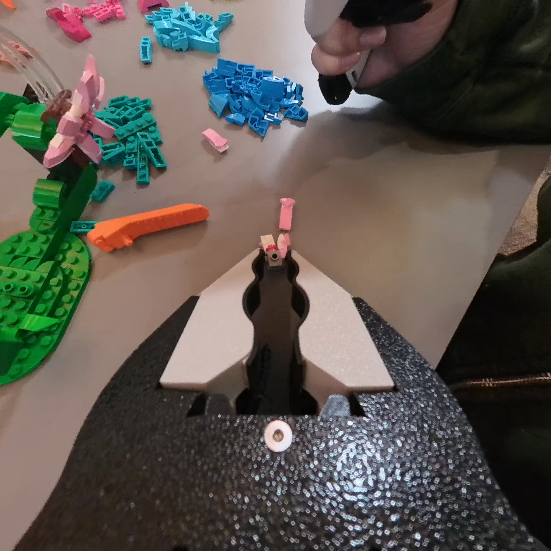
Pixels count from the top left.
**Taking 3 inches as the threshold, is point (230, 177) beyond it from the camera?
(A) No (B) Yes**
(B) Yes

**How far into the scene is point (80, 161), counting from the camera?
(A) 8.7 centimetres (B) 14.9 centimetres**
(B) 14.9 centimetres

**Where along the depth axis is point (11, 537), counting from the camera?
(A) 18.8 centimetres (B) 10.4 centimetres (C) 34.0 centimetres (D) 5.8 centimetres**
(B) 10.4 centimetres

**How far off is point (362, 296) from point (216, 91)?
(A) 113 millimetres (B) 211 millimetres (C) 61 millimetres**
(B) 211 millimetres

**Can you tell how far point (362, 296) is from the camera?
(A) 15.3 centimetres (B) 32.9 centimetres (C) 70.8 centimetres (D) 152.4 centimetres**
(A) 15.3 centimetres

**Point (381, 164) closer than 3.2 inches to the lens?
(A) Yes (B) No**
(B) No

